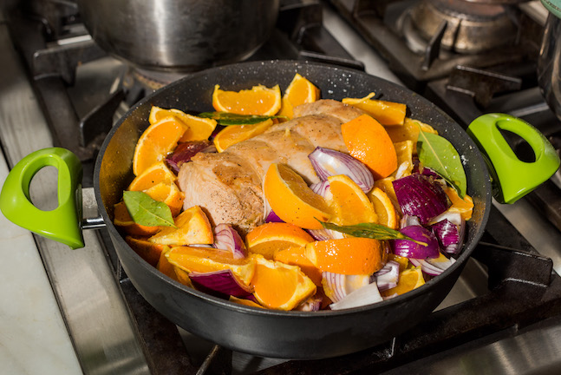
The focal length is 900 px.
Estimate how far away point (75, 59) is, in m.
0.90
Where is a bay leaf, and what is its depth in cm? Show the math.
Position in the image: (368, 231)
Opposite edges: (318, 220), (425, 244)
Size in pixels = √((425 − 318)² + (244 − 220)²) = 110 px
True size ≈ 7.5 cm
Distance = focal length × true size / size in pixels = 900 × 7.5 / 110 = 61.4 cm
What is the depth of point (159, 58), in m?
0.81
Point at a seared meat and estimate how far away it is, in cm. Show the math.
Position in the image: (254, 159)
Opposite edges: (185, 207), (356, 108)
Size in pixels = √((356 − 185)² + (207 − 108)²) = 198 px
True size ≈ 15.0 cm
Distance = focal length × true size / size in pixels = 900 × 15.0 / 198 = 68.2 cm
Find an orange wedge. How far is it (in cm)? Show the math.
Position in the image: (210, 261)
Opposite edges: (166, 254), (254, 269)
Size in pixels = √((254 − 166)² + (269 − 254)²) = 89 px
True size ≈ 6.2 cm
Distance = focal length × true size / size in pixels = 900 × 6.2 / 89 = 62.7 cm
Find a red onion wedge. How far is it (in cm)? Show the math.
Position in the image: (341, 167)
Opposite edges: (309, 154), (373, 180)
Size in pixels = √((373 − 309)² + (180 − 154)²) = 69 px
True size ≈ 5.1 cm
Distance = focal length × true size / size in pixels = 900 × 5.1 / 69 = 66.5 cm
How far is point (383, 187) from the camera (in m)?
0.69
